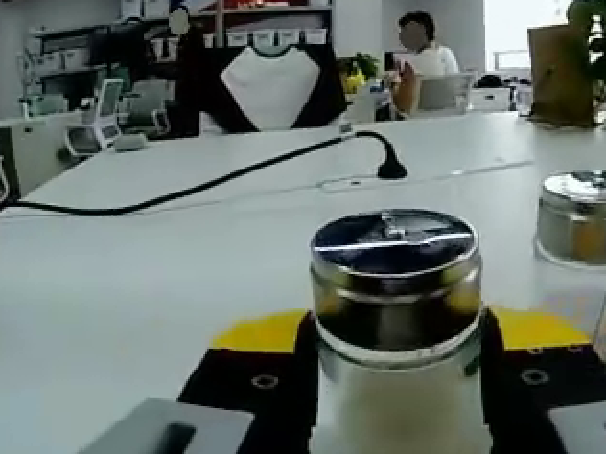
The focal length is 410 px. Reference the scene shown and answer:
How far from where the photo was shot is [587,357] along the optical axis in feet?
0.241

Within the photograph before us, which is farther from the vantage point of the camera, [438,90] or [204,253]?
[438,90]

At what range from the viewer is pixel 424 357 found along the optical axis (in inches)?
3.47

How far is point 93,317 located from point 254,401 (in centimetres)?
19.5

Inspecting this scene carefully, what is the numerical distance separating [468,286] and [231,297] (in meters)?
0.186

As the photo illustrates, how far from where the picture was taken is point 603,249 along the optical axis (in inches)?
4.02

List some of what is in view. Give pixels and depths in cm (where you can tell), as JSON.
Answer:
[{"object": "white tabletop", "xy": [43, 313]}, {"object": "seasoning bottle", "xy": [396, 351], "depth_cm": 8.8}]

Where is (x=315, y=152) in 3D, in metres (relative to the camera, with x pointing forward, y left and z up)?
(0.690, -0.021, 0.129)

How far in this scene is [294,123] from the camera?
1183 millimetres

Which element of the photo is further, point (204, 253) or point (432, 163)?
point (432, 163)

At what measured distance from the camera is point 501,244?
0.277 metres

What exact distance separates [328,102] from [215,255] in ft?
3.226

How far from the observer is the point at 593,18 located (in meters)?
0.629

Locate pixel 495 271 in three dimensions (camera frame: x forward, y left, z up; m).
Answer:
(0.240, -0.122, -0.033)

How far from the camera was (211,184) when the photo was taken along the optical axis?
0.433 m

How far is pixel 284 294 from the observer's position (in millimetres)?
252

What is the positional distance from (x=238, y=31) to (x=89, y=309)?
4980 mm

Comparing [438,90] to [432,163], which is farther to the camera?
[438,90]
